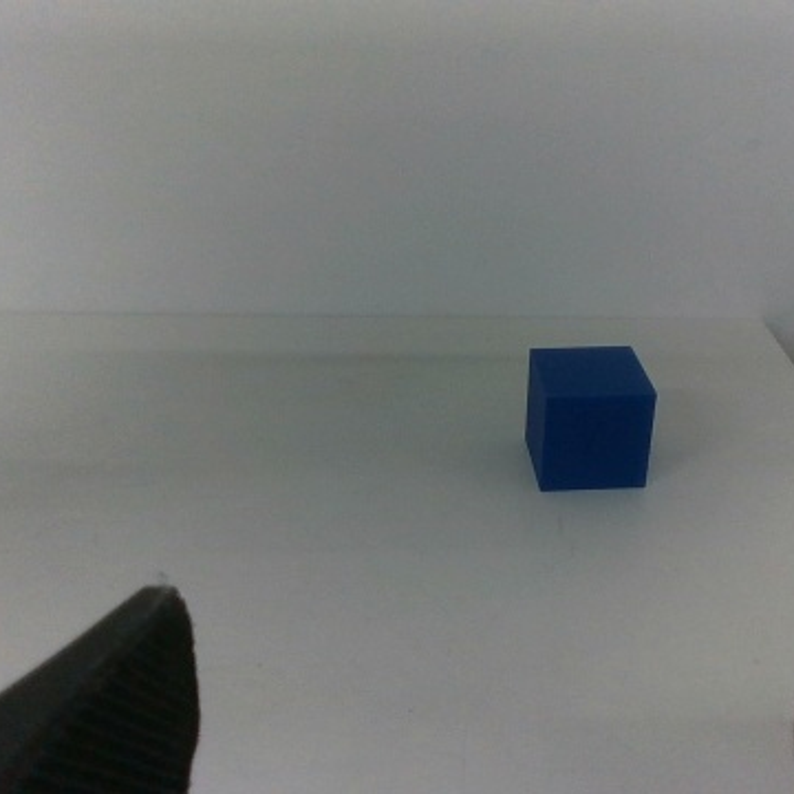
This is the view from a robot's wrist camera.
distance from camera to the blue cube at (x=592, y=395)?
From the lens, the blue cube at (x=592, y=395) is about 0.448 m away.
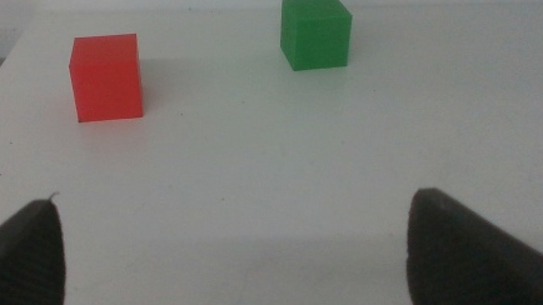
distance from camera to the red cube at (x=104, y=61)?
From the lens, the red cube at (x=104, y=61) is about 0.432 m away.
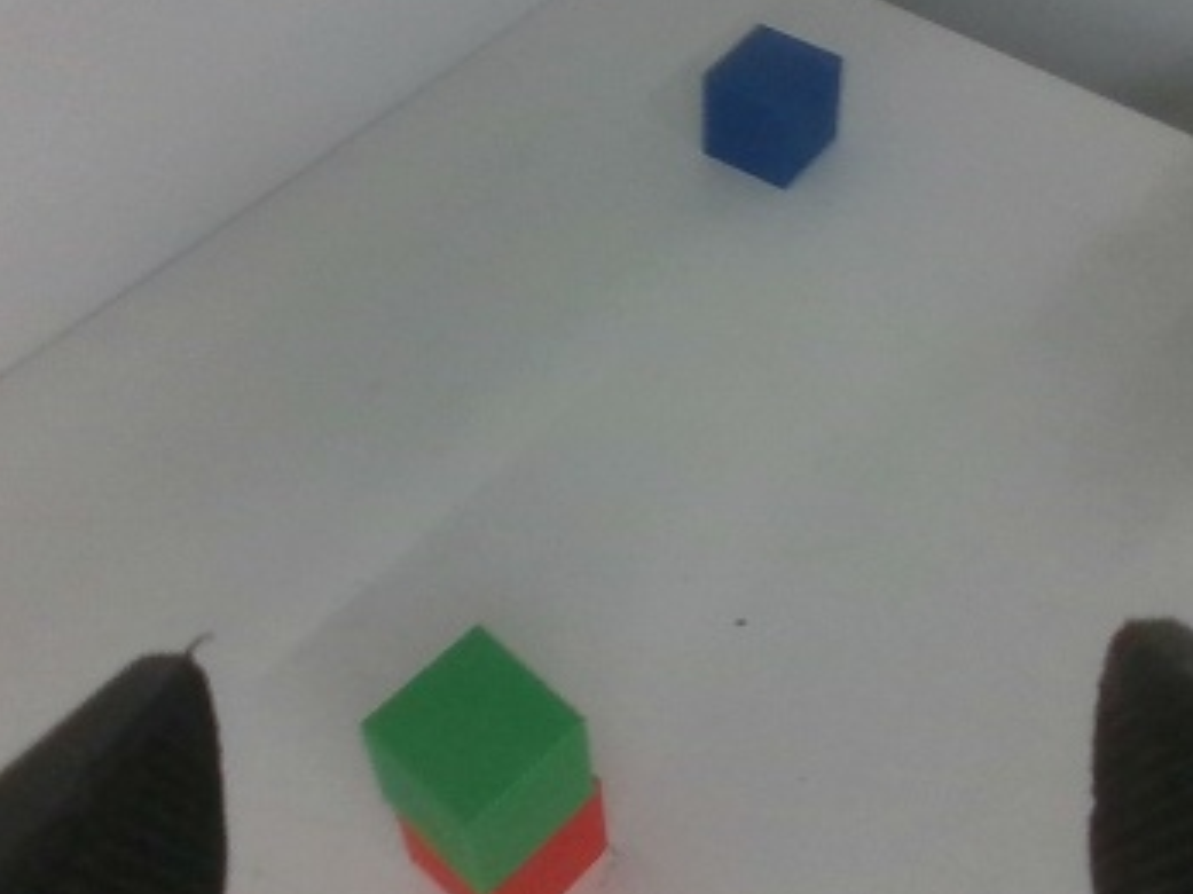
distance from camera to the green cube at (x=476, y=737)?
From the lens, the green cube at (x=476, y=737) is about 0.476 m away.
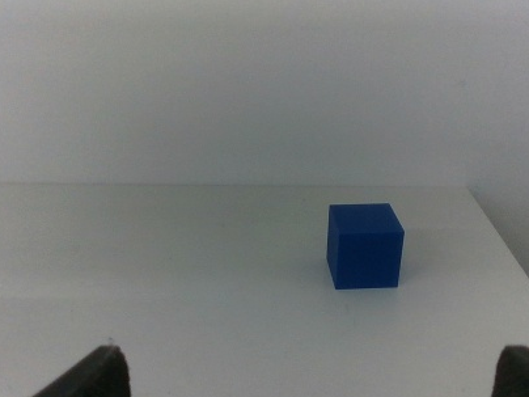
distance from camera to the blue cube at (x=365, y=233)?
From the lens, the blue cube at (x=365, y=233) is about 0.448 m away.
